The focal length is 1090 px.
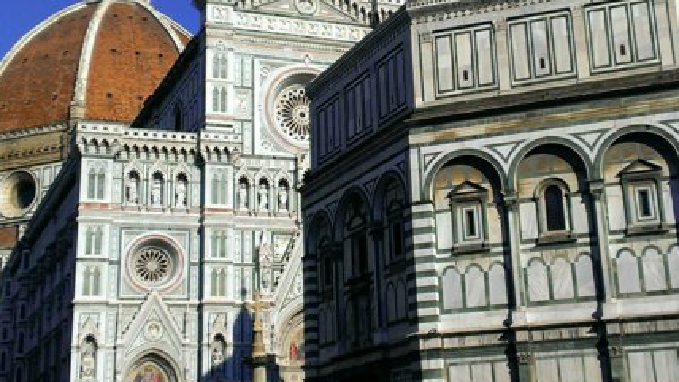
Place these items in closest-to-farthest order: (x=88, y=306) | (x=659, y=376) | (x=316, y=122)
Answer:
(x=659, y=376)
(x=316, y=122)
(x=88, y=306)

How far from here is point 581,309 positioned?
77.6 ft

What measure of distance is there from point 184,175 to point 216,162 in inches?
68.1

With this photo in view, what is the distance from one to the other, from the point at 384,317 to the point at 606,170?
6.59 meters

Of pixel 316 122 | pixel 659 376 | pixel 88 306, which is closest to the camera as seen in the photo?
pixel 659 376

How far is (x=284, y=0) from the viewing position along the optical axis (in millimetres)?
60749

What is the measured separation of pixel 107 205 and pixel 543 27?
107 feet

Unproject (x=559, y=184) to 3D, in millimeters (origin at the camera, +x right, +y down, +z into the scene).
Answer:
(4958, -143, 24480)

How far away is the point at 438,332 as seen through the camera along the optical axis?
24.5m

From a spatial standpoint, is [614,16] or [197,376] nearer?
[614,16]

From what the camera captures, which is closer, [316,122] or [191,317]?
[316,122]

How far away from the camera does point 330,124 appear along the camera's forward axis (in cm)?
3163

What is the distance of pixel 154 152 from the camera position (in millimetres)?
54887

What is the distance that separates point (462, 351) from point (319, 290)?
7.34 meters

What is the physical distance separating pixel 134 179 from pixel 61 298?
8.14 metres

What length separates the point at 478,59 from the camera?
2611 centimetres

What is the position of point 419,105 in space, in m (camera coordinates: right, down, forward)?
(1.94, -2.07, 26.24)

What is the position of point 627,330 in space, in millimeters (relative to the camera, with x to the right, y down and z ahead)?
(6087, 2946, 23057)

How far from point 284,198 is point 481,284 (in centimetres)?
3321

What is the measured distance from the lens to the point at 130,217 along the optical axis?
53.9 m

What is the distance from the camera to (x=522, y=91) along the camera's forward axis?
25437 mm

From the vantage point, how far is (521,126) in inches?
982

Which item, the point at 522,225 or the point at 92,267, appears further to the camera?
the point at 92,267
